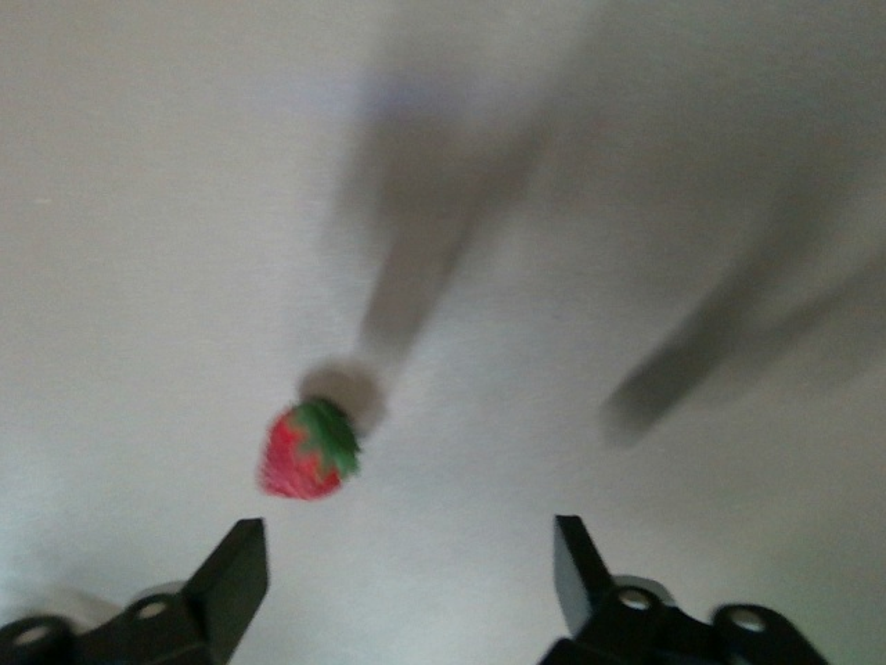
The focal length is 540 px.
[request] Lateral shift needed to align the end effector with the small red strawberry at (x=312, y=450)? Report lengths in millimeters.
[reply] 36 to the left
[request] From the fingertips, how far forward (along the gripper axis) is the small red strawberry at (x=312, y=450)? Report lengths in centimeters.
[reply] 2.5
